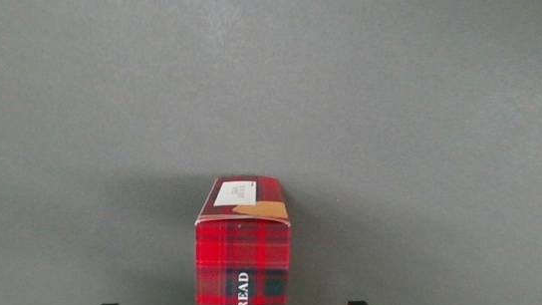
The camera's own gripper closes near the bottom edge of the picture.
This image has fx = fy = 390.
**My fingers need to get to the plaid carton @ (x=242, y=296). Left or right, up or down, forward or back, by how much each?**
0.005 metres to the right, then 0.001 metres up, then 0.005 metres forward

